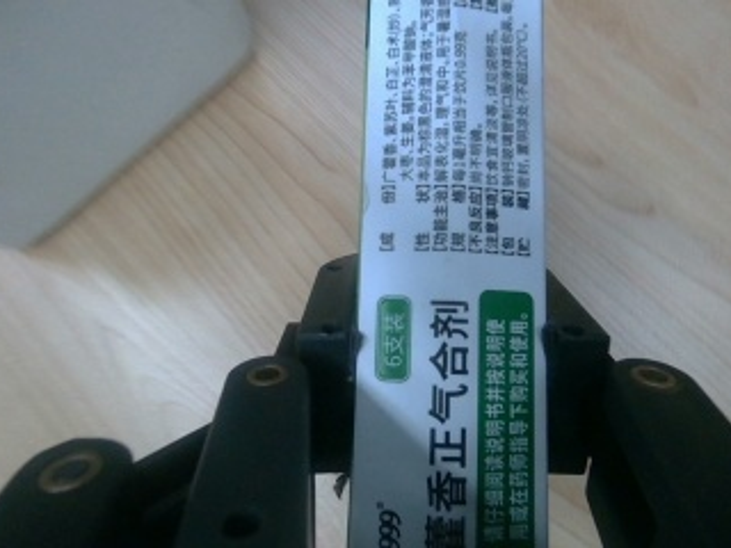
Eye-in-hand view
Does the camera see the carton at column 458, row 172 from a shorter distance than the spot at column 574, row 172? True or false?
True

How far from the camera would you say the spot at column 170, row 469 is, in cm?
Looks like 6.8 cm.

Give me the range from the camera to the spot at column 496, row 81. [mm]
Close to 84 mm.

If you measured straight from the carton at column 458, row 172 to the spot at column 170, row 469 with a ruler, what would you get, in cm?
Looks like 6.2 cm.

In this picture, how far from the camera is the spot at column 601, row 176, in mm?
It's roughly 233 mm from the lens.

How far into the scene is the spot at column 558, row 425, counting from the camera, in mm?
That's 80 mm.

